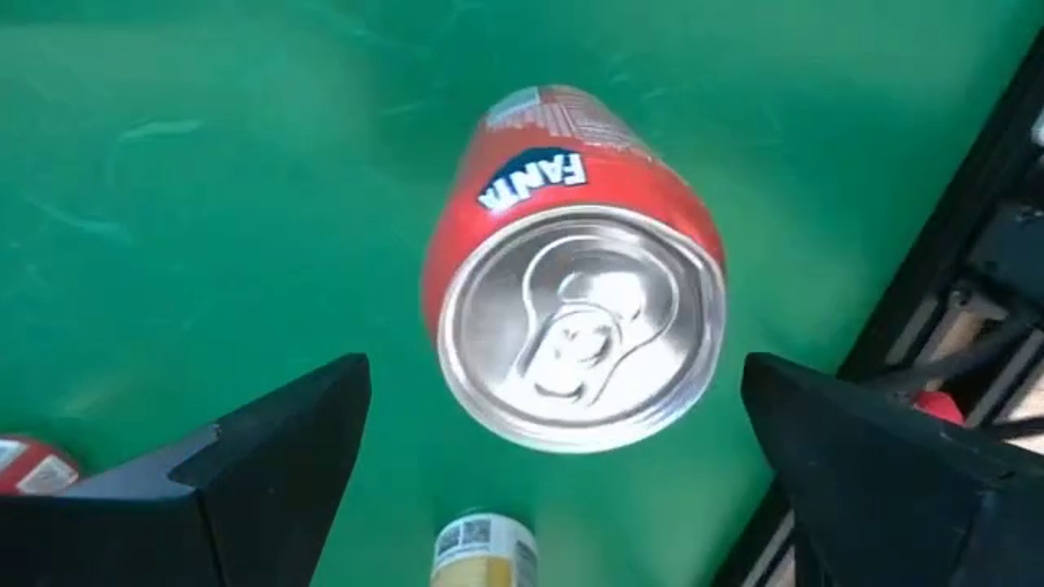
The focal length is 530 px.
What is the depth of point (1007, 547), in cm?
5.9
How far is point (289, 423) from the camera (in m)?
0.07
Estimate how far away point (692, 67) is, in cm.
19.3
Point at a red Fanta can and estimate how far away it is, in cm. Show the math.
Pixel: (575, 333)
Edge pixels: (437, 224), (723, 334)
Apparent span = √((723 − 437)² + (334 − 224)²) = 306 px
True span ≈ 6.2 cm
Depth = focal length × true span ÷ apparent span = 530 × 6.2 ÷ 306 = 10.7 cm
